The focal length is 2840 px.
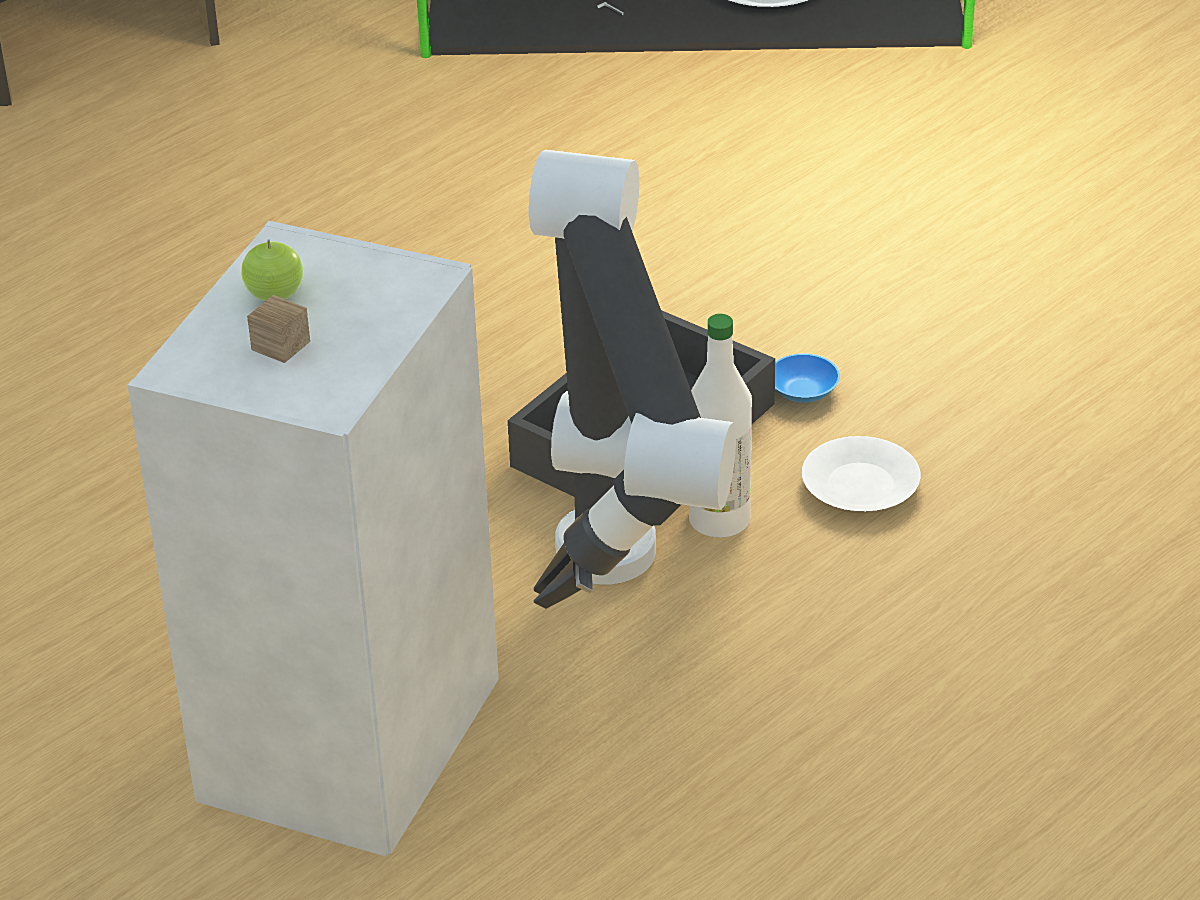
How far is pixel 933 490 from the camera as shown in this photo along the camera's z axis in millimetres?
3539

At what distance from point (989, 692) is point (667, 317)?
28.91 inches

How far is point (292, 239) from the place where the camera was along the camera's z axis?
2.97 meters

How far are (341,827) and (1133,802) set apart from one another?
2.848ft

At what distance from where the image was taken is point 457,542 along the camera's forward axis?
3064 millimetres

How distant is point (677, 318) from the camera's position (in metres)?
3.71

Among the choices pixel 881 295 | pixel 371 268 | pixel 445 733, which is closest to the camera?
pixel 371 268

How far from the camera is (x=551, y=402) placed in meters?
3.60

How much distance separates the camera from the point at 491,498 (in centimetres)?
354.8

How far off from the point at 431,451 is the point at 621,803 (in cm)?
48.1

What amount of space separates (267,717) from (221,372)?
421 mm

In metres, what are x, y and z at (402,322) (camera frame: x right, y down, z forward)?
(-0.199, -0.128, 2.855)

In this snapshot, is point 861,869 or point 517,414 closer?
point 861,869

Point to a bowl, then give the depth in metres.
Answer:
(805, 377), 3.719 metres

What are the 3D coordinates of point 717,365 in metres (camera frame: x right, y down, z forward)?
(0.138, -0.100, 3.342)

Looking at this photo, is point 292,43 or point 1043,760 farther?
point 292,43

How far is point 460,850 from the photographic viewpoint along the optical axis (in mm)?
3085

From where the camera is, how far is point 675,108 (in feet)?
13.94
